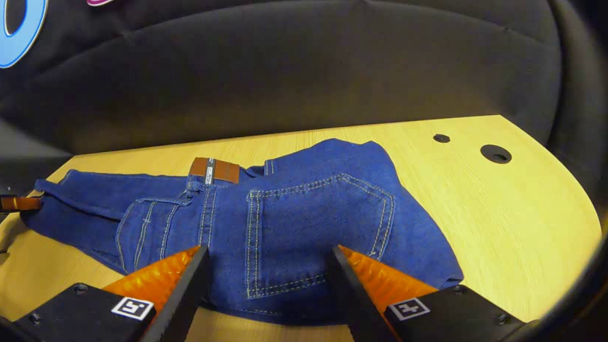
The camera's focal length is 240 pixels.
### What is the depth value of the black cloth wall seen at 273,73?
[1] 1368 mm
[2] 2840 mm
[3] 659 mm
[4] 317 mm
[4] 317 mm

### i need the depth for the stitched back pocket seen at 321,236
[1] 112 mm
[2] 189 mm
[2] 189 mm

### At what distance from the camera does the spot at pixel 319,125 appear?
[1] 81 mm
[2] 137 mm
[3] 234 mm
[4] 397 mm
[4] 397 mm

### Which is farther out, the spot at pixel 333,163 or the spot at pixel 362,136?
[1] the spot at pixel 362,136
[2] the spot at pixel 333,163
[1] the spot at pixel 362,136

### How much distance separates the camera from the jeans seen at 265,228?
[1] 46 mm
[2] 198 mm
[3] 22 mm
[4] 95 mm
[2] 198 mm

